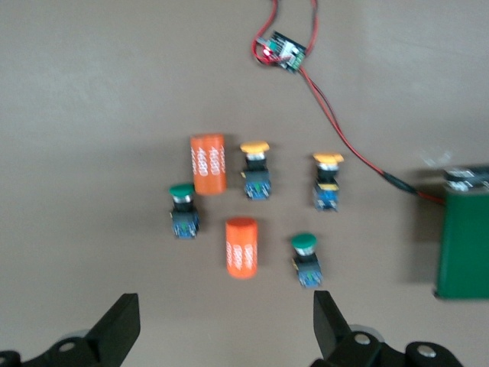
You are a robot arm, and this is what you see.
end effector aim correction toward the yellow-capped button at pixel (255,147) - 0.022 m right; 0.095 m up.
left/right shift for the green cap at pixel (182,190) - 0.084 m left.
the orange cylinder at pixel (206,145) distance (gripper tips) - 0.265 m.
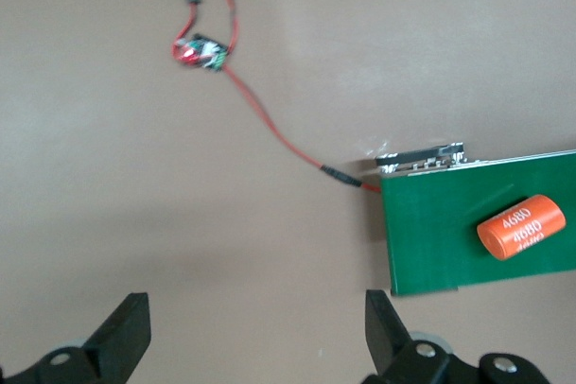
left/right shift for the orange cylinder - 0.282 m right.
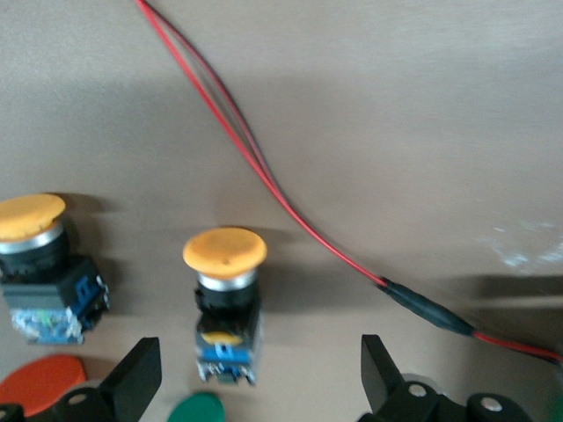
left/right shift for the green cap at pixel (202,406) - 0.044 m left.
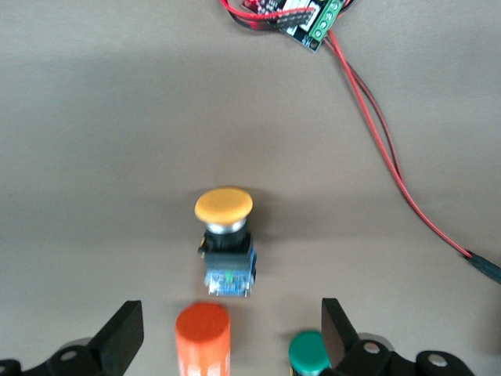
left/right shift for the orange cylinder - 0.032 m left.
